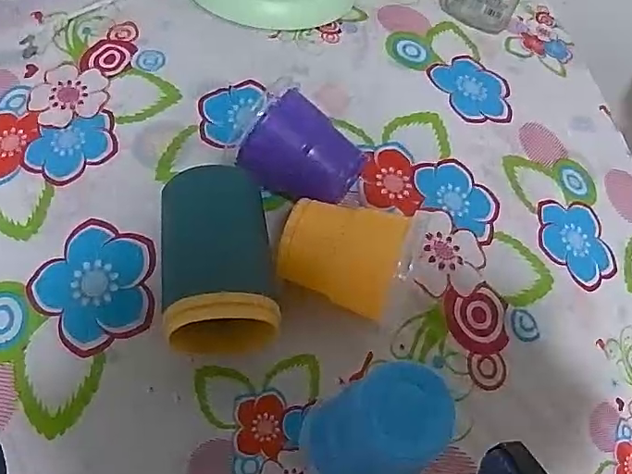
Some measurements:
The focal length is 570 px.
Scanning upward from the bottom edge of the image, which of the orange cup located at (338, 255) or the blue cup located at (377, 431) do you hit last?
1) the blue cup 2) the orange cup
2
If someone behind the camera can't find the orange cup located at (338, 255), should I say check to the left or right of the dark teal cup located at (216, 255)?
1) left 2) right
2
Starting at the orange cup located at (338, 255) and applying the offset to the dark teal cup located at (216, 255) twice, on which side of the dark teal cup located at (216, 255) do you land, right or left?
1) left 2) right
1
